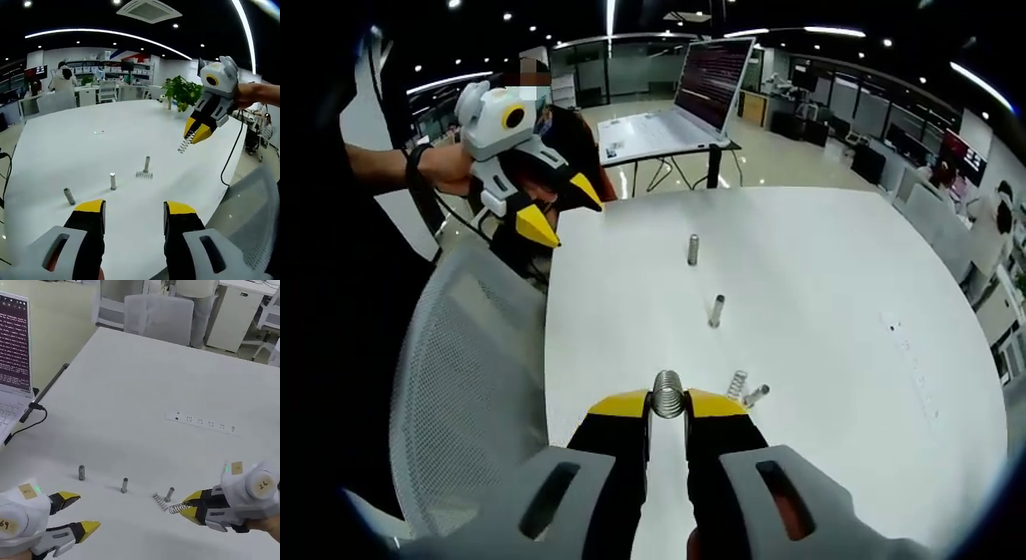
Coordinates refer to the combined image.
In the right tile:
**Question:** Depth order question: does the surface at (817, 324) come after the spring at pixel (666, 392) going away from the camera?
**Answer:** yep

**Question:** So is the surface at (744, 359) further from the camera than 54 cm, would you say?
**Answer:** nope

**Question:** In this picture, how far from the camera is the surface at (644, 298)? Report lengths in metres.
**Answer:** 0.367 m

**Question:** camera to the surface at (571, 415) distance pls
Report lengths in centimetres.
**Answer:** 25.3 cm

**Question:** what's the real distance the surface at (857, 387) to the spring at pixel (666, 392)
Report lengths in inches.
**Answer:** 12.9 in

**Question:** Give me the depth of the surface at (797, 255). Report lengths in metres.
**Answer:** 0.428 m

